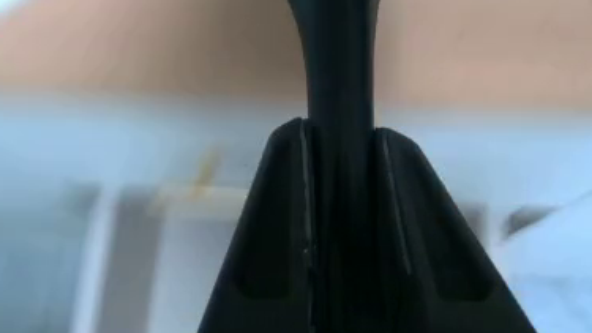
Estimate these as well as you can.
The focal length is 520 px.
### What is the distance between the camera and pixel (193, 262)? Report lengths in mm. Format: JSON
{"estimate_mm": 578}

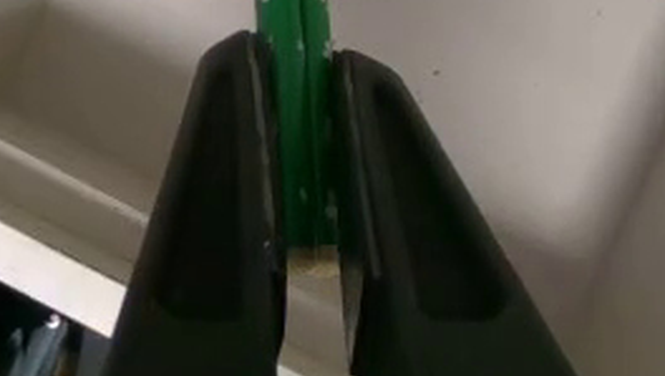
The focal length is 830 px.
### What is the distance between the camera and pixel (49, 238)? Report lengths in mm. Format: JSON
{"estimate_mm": 267}

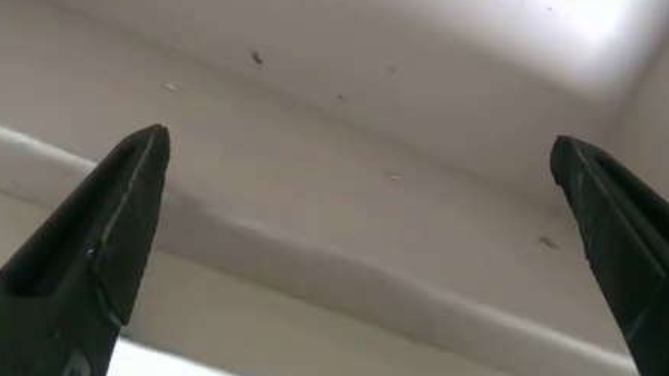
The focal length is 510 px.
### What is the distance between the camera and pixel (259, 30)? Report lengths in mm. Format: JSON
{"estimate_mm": 248}

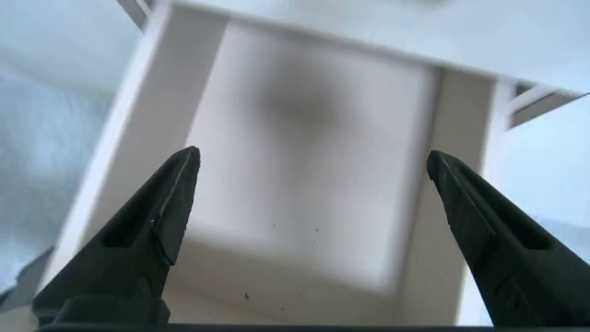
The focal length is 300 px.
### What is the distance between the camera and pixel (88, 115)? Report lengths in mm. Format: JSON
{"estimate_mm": 824}

